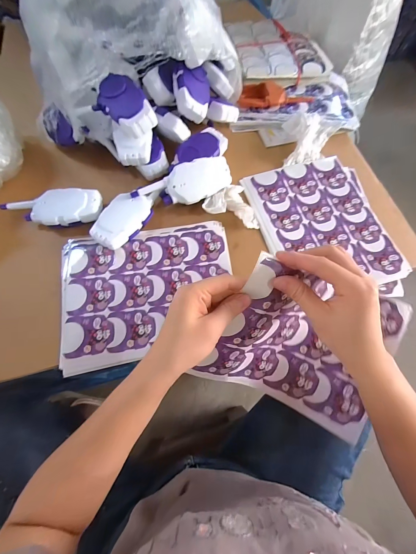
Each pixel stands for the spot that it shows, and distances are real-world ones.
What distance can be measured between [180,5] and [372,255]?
1.563ft

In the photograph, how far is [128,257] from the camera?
40.7 centimetres

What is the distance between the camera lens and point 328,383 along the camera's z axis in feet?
1.120

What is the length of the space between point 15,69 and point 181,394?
3.195 feet

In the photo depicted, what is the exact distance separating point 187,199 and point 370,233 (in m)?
0.320

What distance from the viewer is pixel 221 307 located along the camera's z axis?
24.9cm

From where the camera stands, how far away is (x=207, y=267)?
0.399 meters

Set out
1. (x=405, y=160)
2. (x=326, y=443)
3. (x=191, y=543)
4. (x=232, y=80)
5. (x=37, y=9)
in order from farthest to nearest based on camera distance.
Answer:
(x=405, y=160) > (x=232, y=80) > (x=37, y=9) > (x=326, y=443) > (x=191, y=543)

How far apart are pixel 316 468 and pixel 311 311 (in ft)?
0.860

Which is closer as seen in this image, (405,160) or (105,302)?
(105,302)

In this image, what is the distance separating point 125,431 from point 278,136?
55.4 centimetres

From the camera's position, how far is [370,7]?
20.71 inches

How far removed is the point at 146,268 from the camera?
0.399 metres

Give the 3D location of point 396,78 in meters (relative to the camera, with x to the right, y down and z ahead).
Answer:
(1.087, -1.146, 1.425)

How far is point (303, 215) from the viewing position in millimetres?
438

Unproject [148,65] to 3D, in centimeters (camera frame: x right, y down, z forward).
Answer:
(-8.7, -31.2, 36.3)

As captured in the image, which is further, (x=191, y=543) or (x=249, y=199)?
(x=249, y=199)

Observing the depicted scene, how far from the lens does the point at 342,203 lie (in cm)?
44.9

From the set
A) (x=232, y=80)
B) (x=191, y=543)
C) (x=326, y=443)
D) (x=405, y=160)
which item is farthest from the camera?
(x=405, y=160)

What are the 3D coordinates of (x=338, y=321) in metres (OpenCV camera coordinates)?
(0.119, 0.041, 0.225)

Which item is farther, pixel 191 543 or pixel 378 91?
pixel 378 91

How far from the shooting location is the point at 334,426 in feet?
1.086

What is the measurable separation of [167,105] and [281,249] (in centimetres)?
33.2
